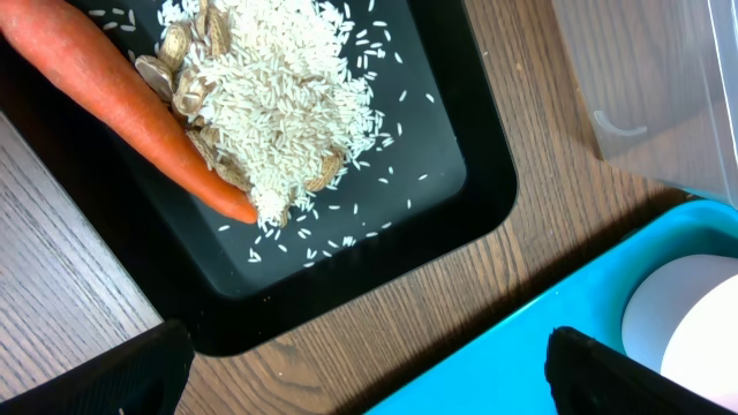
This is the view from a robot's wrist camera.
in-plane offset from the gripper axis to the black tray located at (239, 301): 8 centimetres to the left, then 7 centimetres down
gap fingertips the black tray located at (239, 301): 15 centimetres
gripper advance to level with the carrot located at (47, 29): 9 centimetres
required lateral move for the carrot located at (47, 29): Left
